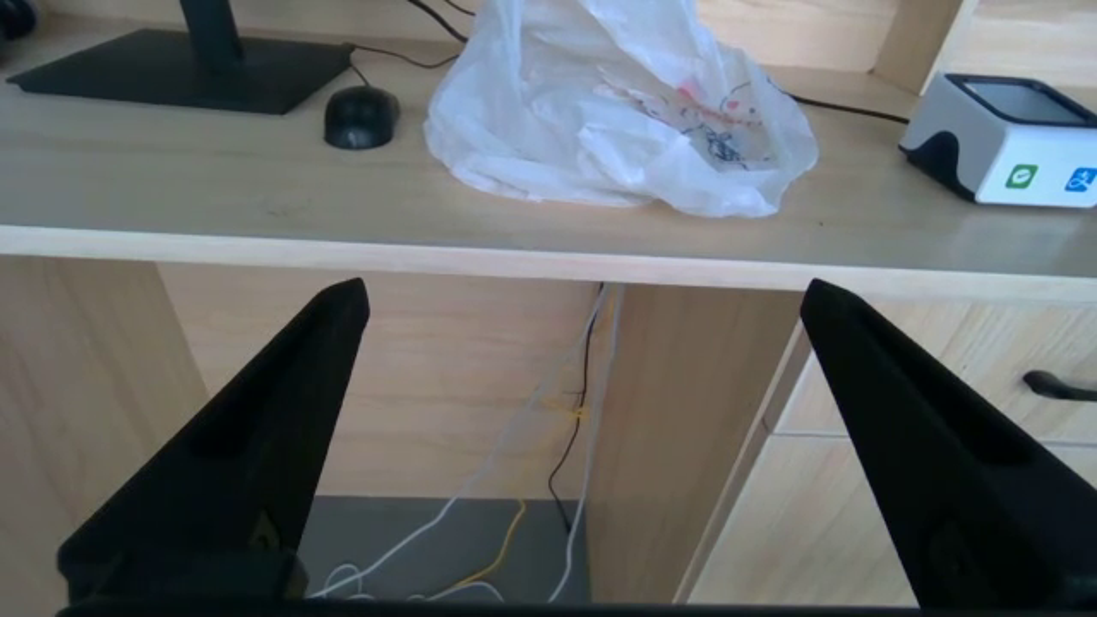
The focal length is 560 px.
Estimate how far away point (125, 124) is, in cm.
42.4
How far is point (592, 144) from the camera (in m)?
0.302
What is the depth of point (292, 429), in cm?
8.8
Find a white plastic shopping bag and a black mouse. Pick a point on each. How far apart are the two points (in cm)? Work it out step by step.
White plastic shopping bag: pixel (599, 103), depth ≈ 30.4 cm
Black mouse: pixel (359, 117), depth ≈ 41.4 cm
Offset in the image plane ≈ 17.0 cm
Depth offset = 41.4 - 30.4 = 11.0 cm
Straight-line distance = sqrt(offset in the image plane^2 + depth offset^2) = sqrt(17.0^2 + 11.0^2) = 20.2 cm
